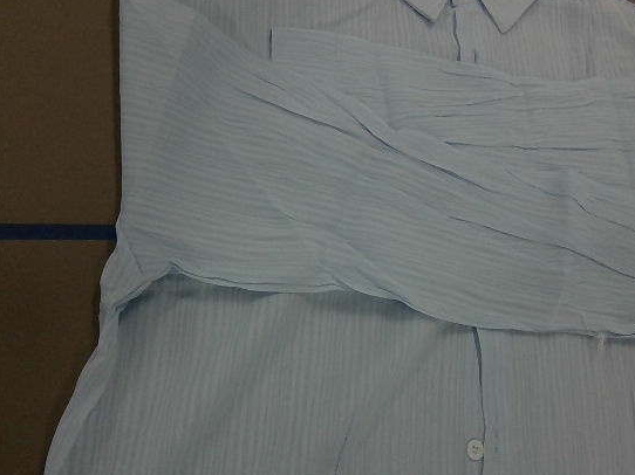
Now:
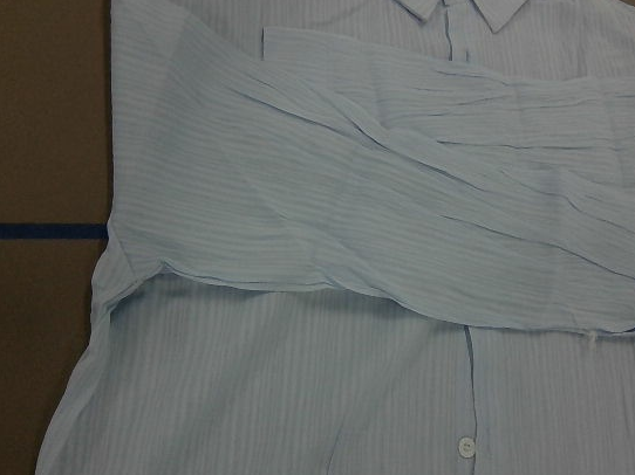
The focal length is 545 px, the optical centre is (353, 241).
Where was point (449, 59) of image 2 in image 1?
[457, 59]
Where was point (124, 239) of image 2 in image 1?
[133, 240]
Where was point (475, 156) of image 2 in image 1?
[483, 157]
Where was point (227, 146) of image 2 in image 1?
[236, 147]
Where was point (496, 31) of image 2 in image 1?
[504, 31]
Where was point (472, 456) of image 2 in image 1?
[481, 459]
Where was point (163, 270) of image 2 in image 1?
[172, 271]
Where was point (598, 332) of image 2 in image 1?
[607, 334]
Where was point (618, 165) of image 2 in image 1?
[626, 166]
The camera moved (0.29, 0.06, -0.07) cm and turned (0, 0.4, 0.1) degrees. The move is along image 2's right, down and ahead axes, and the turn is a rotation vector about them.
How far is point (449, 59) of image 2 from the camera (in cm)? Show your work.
Same point in image 1: (457, 59)
Lens distortion: small
With the camera's turn undone = (457, 59) rotated by (0, -0.4, -0.1) degrees = (453, 59)
Parallax in x = 453 - 449 = 4 px, too small to triangulate
Depth by eye ≈ 44.3 cm
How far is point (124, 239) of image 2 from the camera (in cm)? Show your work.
Same point in image 1: (133, 240)
Lens distortion: small
With the camera's turn undone = (133, 240) rotated by (0, -0.4, -0.1) degrees = (129, 240)
Parallax in x = 129 - 124 = 5 px, too small to triangulate
Depth by eye ≈ 33.5 cm
